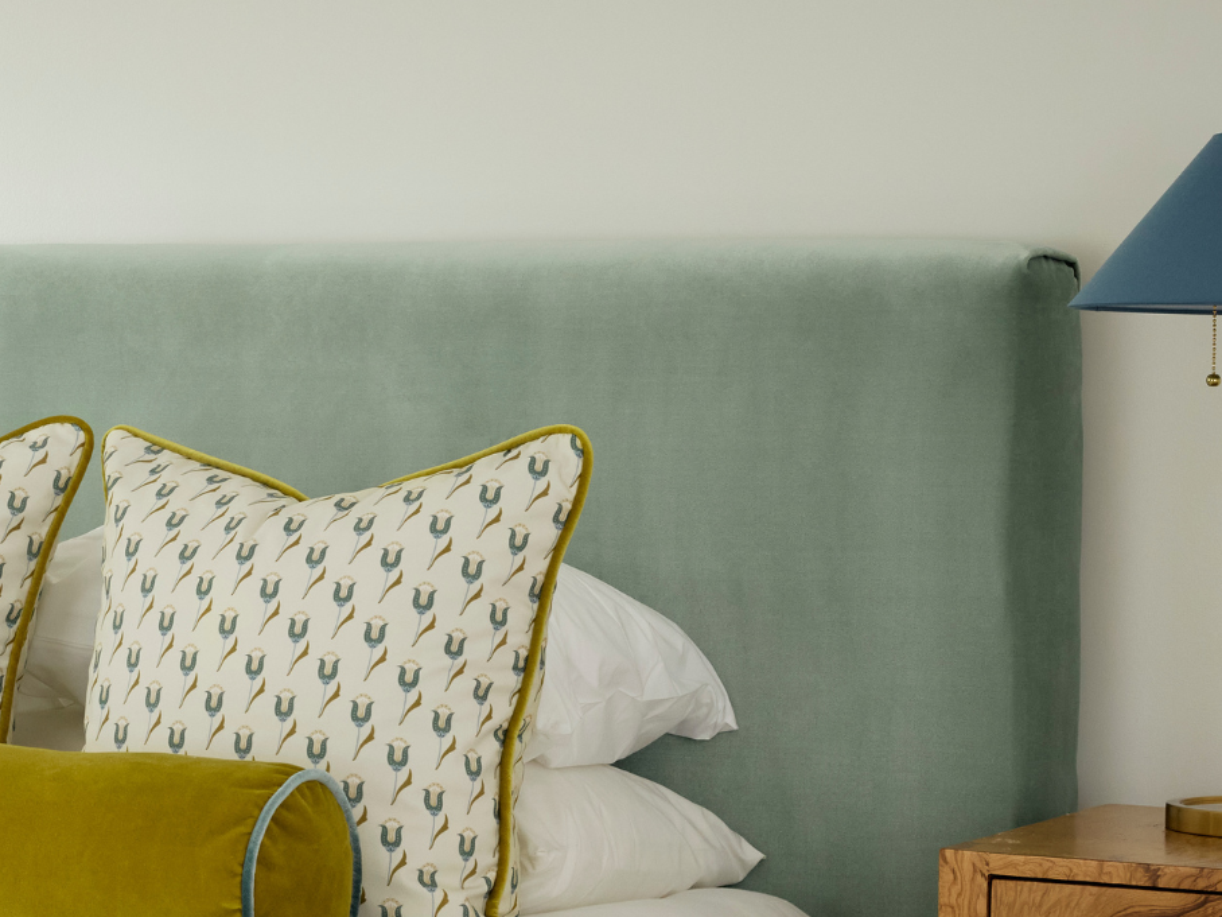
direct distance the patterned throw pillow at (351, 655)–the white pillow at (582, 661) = 1ft
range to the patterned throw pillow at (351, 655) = 7ft
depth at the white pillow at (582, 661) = 8ft
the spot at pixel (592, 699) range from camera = 8ft
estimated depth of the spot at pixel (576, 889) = 8ft
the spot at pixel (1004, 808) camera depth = 8ft
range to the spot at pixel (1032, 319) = 8ft
